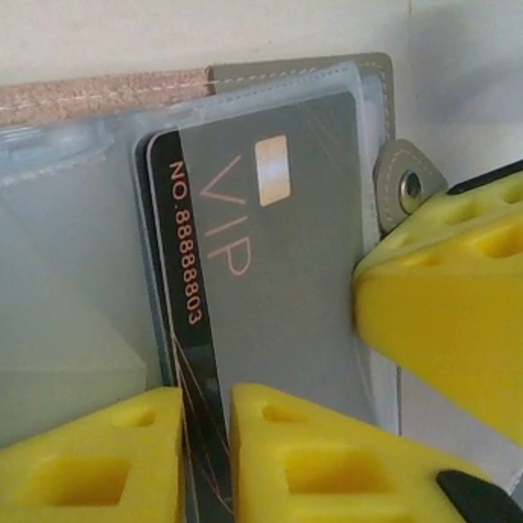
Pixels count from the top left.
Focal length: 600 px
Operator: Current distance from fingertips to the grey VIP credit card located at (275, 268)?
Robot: 3.3 centimetres
